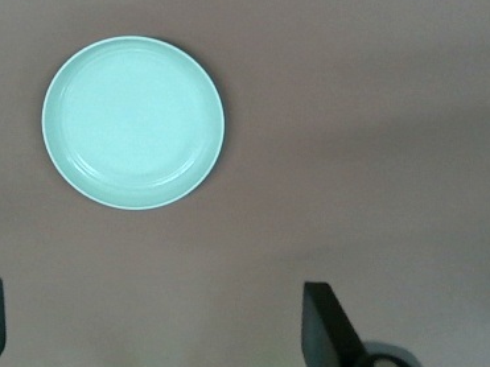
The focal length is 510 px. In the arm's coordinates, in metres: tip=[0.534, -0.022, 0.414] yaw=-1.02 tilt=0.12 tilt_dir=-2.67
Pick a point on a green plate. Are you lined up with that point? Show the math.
Green plate: at (134, 124)
Going straight down, the gripper lands at: (181, 74)
Error right in the picture ≈ -0.055 m
Error up in the picture ≈ -0.059 m
Picture right, in the arm's axes = (cos(yaw), sin(yaw)) = (cos(-1.02), sin(-1.02)) = (0.523, -0.852)
Picture up, in the arm's axes = (-sin(yaw), cos(yaw)) = (0.852, 0.523)
Move = error right × picture right + error up × picture up = -0.055 × (0.523, -0.852) + (-0.059) × (0.852, 0.523) = (-0.079, 0.016) m
Target = tip + move = (0.534, -0.022) + (-0.079, 0.016) = (0.455, -0.006) m
Length of the move = √((-0.079)² + 0.016²) = 0.081 m
Lined up (within 0.02 m)? 0.081 ≥ 0.02, so no
